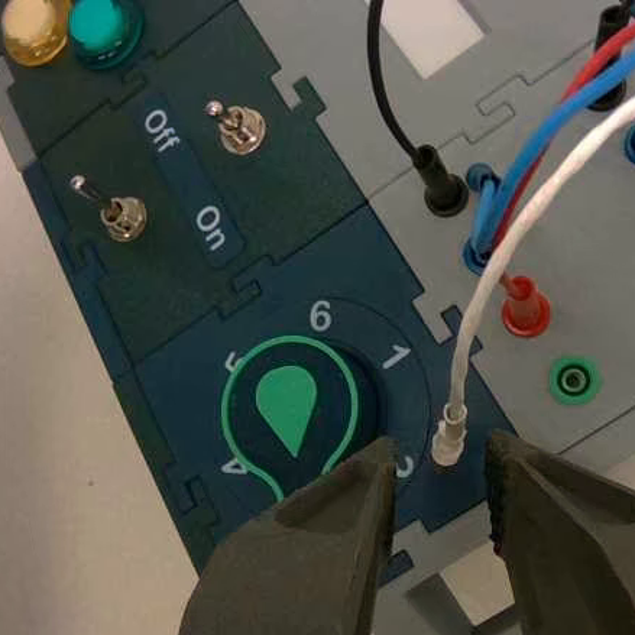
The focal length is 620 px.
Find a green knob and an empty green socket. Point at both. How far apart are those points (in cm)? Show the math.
Green knob: pixel (290, 410), depth ≈ 17.1 cm
Empty green socket: pixel (576, 379), depth ≈ 17.4 cm
Offset in the image plane ≈ 8.1 cm
Depth offset = 17.4 - 17.1 = 0.3 cm
Distance = √(offset in the image plane² + depth offset²) = √(8.1² + 0.3²) = 8.1 cm
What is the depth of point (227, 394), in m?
0.176
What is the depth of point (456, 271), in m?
0.187
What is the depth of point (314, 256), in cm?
20.0
